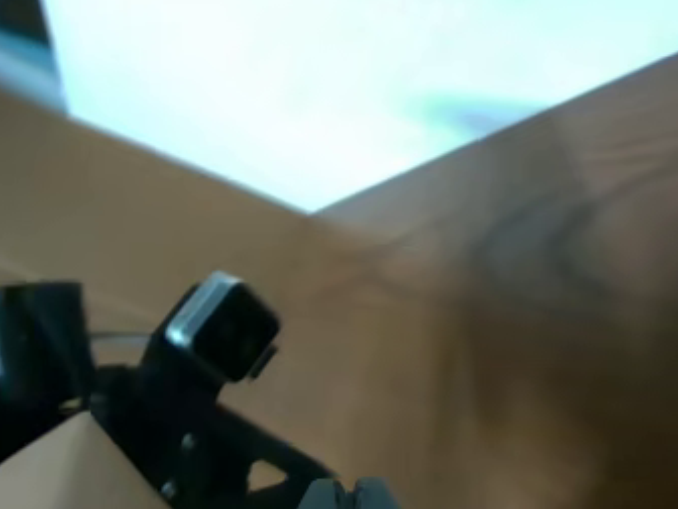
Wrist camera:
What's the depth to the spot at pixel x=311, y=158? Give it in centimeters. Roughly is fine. It's 73 cm away.
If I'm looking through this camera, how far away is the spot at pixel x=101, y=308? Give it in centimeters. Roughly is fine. Estimated at 85 cm.
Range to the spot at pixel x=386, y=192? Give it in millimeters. 684 mm, roughly.
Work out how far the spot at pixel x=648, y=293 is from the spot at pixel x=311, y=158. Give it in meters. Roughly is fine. About 0.48 m.
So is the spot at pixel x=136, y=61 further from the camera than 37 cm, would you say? yes
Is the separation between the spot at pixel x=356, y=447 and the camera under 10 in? no
